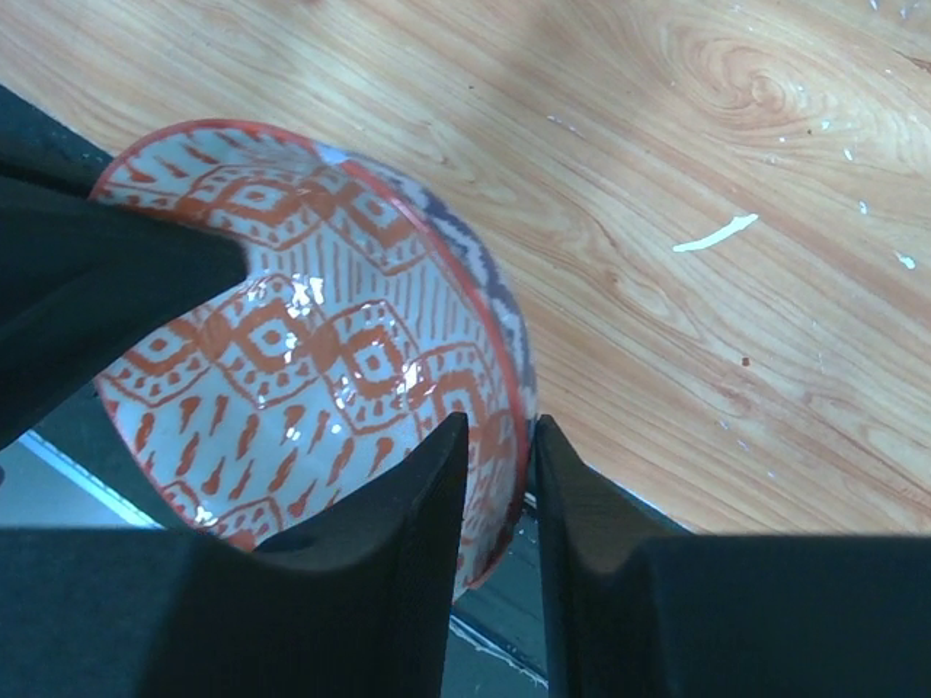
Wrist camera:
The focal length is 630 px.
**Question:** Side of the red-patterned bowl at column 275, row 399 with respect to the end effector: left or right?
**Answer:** left

